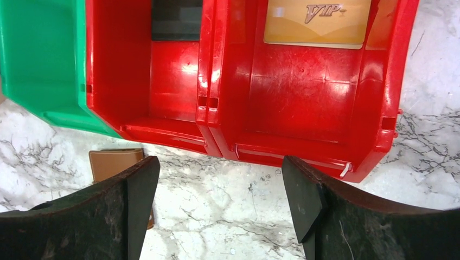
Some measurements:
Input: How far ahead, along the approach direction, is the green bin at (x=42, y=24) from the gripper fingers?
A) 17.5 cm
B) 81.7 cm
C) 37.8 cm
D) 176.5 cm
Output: A
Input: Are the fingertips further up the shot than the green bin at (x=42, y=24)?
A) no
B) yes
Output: A
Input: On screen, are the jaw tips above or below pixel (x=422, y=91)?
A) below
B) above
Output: A
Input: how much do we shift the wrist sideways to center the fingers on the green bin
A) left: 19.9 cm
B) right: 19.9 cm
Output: A
